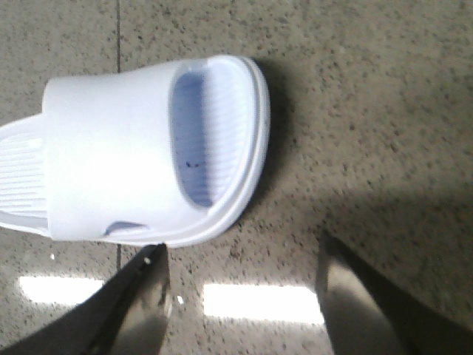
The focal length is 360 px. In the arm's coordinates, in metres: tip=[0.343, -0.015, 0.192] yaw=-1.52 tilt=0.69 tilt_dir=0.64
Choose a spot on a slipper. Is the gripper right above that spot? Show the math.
Slipper: at (146, 155)
Going straight down, the gripper lands at: (309, 257)
Error right in the picture ≈ -0.068 m
Error up in the picture ≈ 0.053 m
Picture right, in the arm's axes = (cos(yaw), sin(yaw)) = (cos(-1.52), sin(-1.52)) = (0.051, -0.999)
Picture up, in the arm's axes = (-sin(yaw), cos(yaw)) = (0.999, 0.051)
Move = error right × picture right + error up × picture up = -0.068 × (0.051, -0.999) + 0.053 × (0.999, 0.051) = (0.049, 0.071) m
Target = tip + move = (0.343, -0.015) + (0.049, 0.071) = (0.392, 0.056) m
Distance to move = √(0.049² + 0.071²) = 0.086 m
Lined up (within 0.02 m)? 0.086 ≥ 0.02, so no
